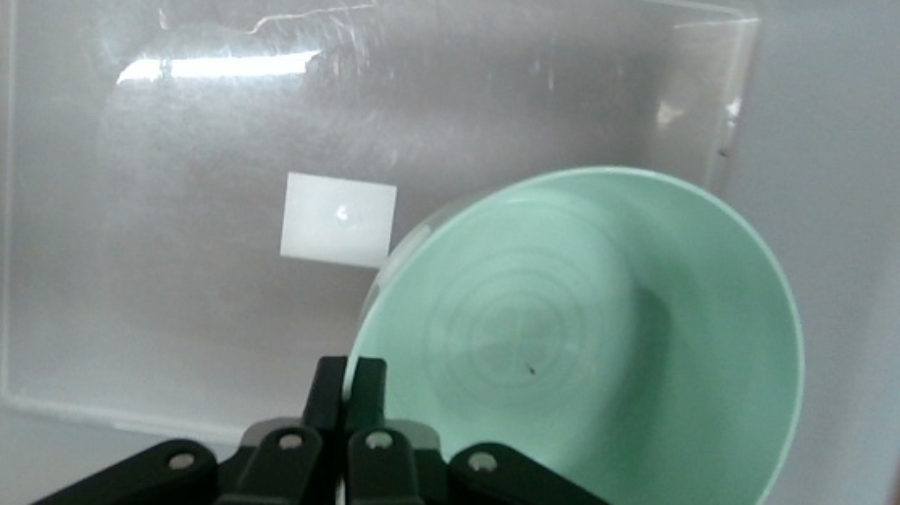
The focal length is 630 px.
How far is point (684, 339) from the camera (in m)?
0.186
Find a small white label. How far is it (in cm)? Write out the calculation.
Pixel: (339, 220)
Endpoints: (284, 213), (390, 227)
Size in pixels = sqrt((390 - 284)^2 + (227 - 213)^2) = 107 px
Physical size ≈ 4.4 cm
Distance from the camera = focal length * physical size / size in pixels = 630 * 4.4 / 107 = 25.9 cm
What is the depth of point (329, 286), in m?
0.265
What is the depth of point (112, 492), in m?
0.101
